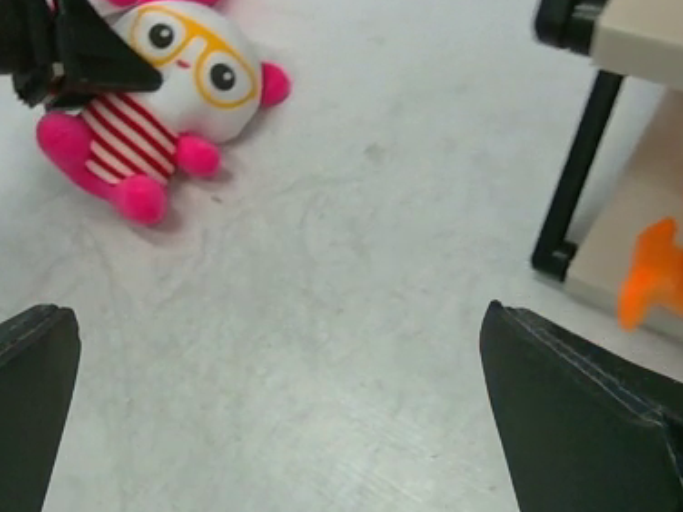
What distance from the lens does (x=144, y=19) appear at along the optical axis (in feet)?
1.821

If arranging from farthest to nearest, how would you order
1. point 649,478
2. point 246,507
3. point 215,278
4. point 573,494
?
1. point 215,278
2. point 246,507
3. point 573,494
4. point 649,478

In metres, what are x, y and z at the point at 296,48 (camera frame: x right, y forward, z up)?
(-0.040, 0.630, 0.186)

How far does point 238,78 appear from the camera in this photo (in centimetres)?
56.1

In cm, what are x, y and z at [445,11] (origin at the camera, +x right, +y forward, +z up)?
(8.9, 61.2, 20.9)

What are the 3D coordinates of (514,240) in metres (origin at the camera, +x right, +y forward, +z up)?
(0.115, 0.491, 0.011)

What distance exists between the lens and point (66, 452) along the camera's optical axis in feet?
1.594

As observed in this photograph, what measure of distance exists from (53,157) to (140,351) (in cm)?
16.5

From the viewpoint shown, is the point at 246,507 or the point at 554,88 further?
the point at 554,88

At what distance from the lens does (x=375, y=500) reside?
42.9cm

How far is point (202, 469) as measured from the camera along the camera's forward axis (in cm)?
46.0

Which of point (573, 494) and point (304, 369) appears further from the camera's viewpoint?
point (304, 369)

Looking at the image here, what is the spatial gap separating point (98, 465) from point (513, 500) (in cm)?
26.6

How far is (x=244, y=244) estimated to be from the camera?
539 mm

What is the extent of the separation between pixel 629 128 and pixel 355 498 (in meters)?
0.314

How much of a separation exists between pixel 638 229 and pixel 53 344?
15.41 inches

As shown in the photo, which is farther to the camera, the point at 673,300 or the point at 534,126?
the point at 534,126

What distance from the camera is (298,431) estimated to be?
1.505 ft

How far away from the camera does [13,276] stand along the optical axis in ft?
1.887

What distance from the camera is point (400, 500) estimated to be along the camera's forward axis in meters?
0.426

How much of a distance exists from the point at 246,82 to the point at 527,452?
482 millimetres

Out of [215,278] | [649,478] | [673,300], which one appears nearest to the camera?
[649,478]

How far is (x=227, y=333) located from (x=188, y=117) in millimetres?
176
